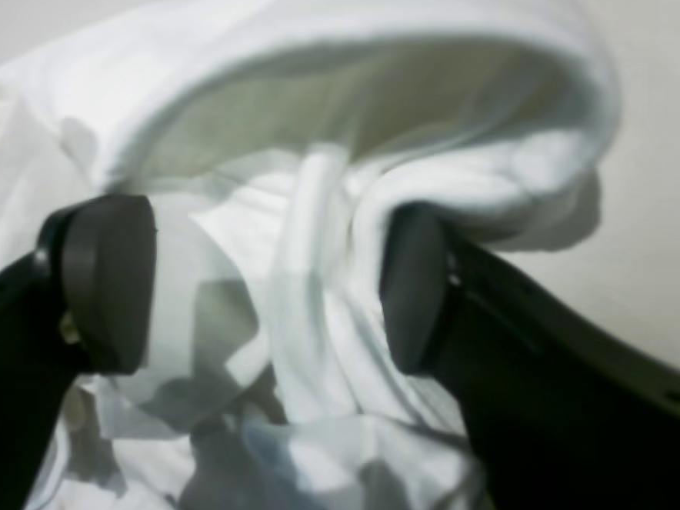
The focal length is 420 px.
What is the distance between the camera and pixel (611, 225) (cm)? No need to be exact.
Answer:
That's 9 centimeters.
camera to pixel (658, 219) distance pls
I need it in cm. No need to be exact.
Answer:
I'd say 9 centimeters.
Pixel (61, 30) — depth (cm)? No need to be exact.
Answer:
Somewhere near 15 centimeters.
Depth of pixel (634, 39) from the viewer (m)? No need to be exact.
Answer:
About 0.09 meters.
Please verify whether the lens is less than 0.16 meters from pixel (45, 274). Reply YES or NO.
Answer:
YES
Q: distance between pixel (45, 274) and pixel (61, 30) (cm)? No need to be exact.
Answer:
approx 13 centimeters
